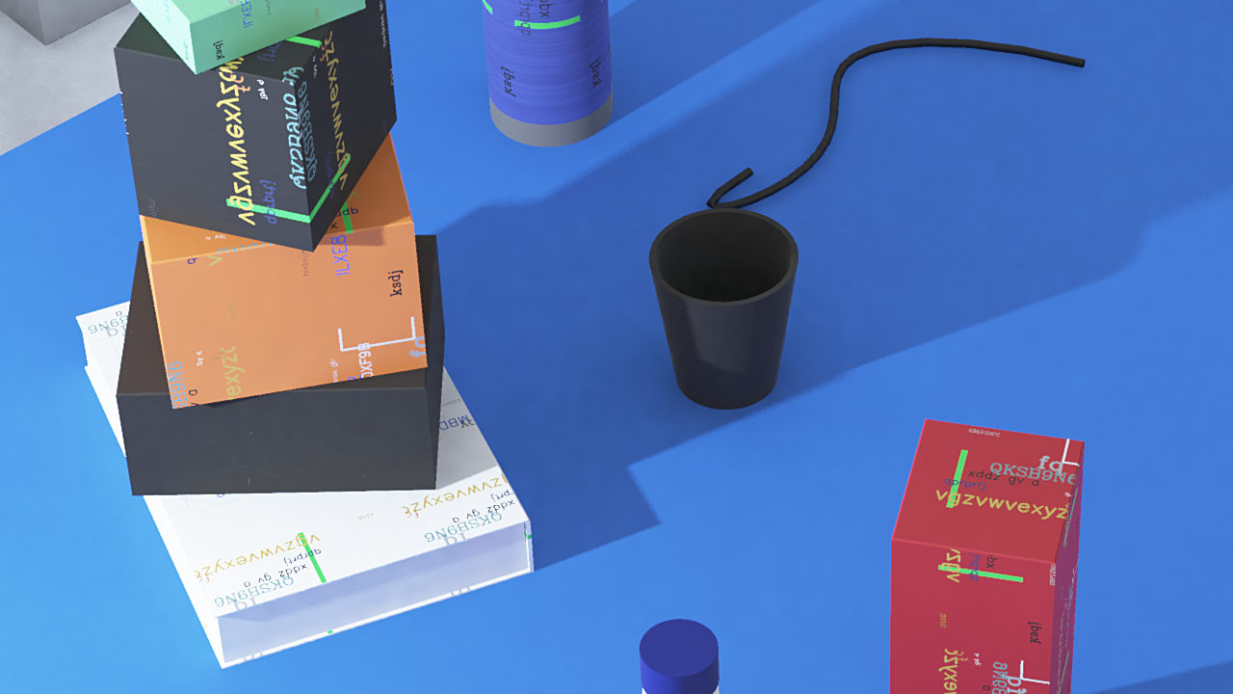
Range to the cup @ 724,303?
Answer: Approx. 1.89 metres
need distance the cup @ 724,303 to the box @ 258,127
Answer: Approx. 0.28 metres
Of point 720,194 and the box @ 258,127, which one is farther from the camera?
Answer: Point 720,194
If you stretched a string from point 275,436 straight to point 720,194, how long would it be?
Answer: Approx. 0.33 metres
